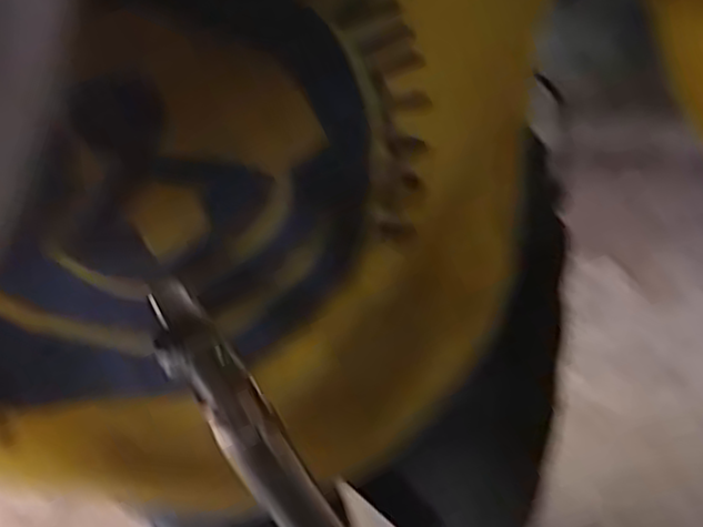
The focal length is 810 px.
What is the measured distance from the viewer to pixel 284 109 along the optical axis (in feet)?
0.655

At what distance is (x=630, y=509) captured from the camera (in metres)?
1.191

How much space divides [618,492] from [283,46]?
3.877 feet

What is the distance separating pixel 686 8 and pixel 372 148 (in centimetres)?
11.9

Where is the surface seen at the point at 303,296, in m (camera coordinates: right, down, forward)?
(-0.015, 0.011, 0.245)

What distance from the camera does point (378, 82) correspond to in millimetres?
207

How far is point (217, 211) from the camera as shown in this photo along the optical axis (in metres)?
0.214

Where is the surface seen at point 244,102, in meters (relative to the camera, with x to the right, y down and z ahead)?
(-0.025, -0.037, 0.193)

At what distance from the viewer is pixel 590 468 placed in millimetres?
1240

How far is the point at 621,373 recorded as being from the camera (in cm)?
133.0

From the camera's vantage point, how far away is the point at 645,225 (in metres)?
1.542

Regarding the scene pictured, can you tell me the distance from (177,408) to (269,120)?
4.47 inches

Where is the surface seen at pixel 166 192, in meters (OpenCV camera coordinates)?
(-0.046, -0.017, 0.204)

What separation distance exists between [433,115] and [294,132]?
0.038 metres

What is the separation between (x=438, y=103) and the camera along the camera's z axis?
0.214 metres

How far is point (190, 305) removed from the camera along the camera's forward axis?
218 millimetres
